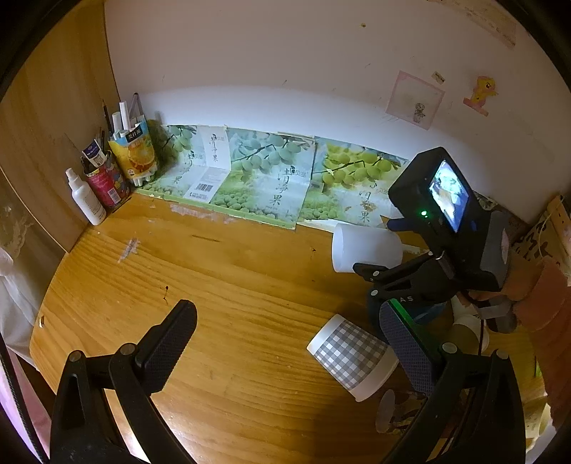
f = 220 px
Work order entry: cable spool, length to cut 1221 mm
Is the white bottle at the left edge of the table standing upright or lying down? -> Standing upright
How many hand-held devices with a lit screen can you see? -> There is one device with a lit screen.
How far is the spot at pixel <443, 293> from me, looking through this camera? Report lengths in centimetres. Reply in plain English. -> The image puts the spot at pixel <443, 293> at a depth of 13.3 cm.
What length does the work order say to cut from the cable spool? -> 1221 mm
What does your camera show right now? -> A wooden table against a white wall, with containers of pens and tools on the left, cups lying on their sides on the right, and a person's hand holding a black gripper device with a lit screen.
